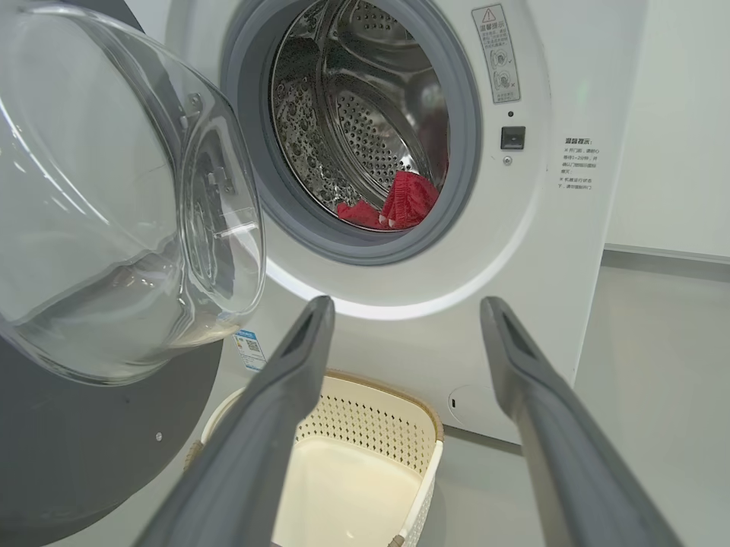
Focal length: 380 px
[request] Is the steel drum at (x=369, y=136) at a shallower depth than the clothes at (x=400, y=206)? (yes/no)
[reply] no
